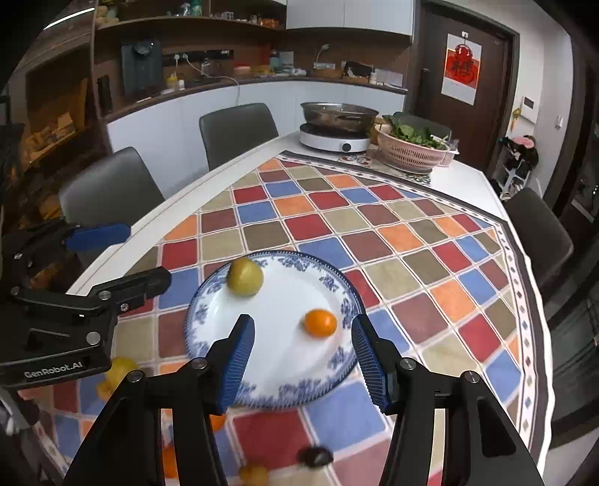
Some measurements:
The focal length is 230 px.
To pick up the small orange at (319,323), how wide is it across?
3.7 centimetres
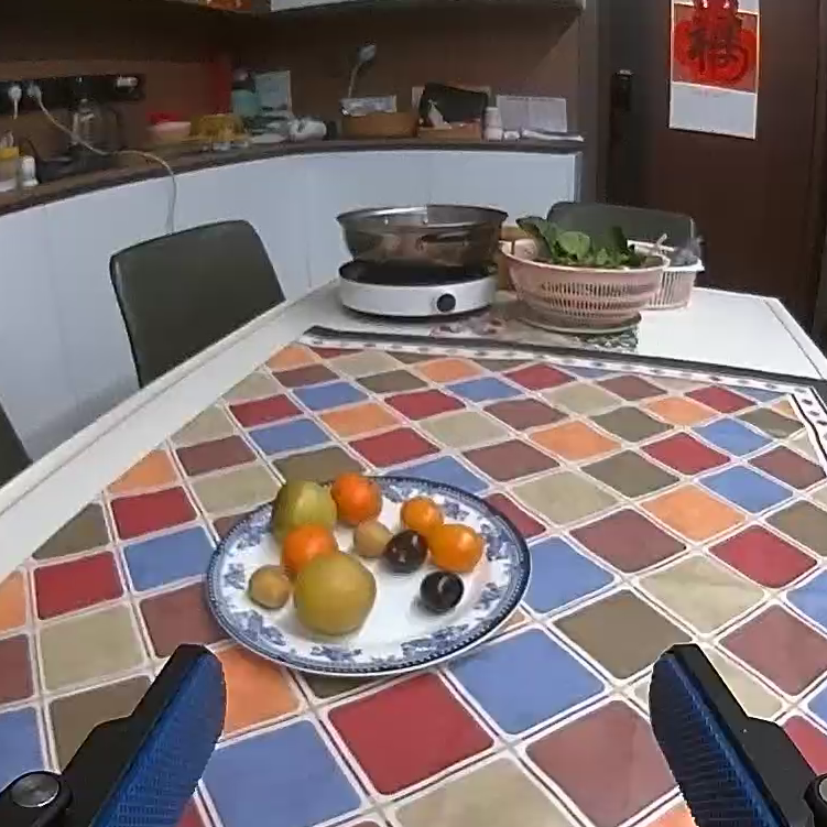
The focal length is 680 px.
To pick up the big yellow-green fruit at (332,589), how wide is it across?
4.7 centimetres
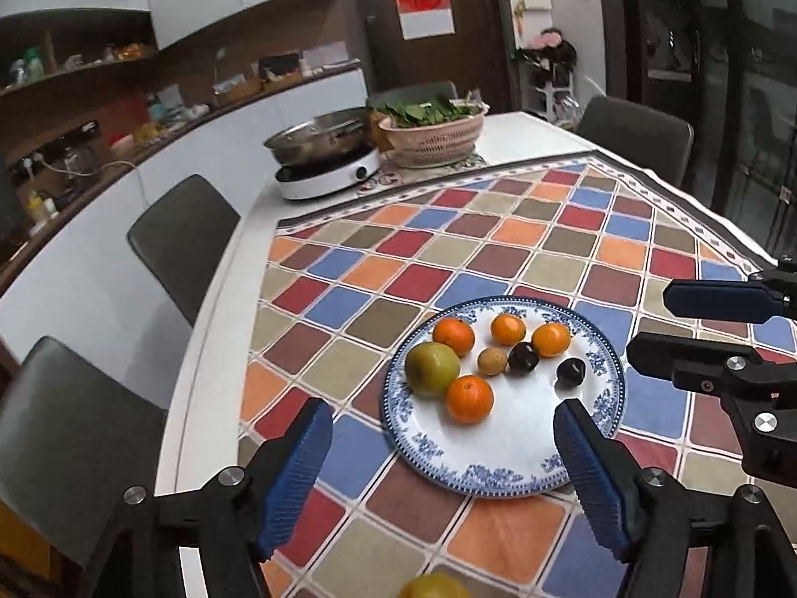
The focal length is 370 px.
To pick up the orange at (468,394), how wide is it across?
3.9 centimetres
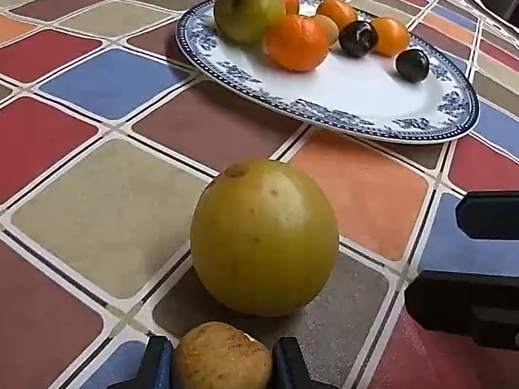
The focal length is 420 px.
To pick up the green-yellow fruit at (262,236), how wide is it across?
4.4 centimetres
